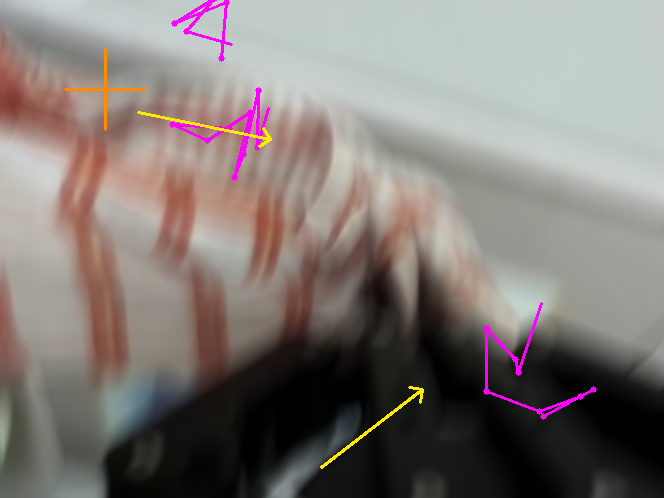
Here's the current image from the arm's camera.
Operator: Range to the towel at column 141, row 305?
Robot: approximately 16.2 centimeters
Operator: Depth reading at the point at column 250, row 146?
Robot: approximately 17.6 centimeters
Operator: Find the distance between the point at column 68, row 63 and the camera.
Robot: approximately 35.2 centimeters
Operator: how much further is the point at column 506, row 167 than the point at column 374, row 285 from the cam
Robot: approximately 18.2 centimeters
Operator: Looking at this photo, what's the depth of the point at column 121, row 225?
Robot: approximately 15.6 centimeters
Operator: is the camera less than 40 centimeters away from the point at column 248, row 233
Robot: yep
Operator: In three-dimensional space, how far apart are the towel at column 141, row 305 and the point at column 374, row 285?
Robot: approximately 7.5 centimeters
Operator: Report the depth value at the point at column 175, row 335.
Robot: approximately 16.6 centimeters
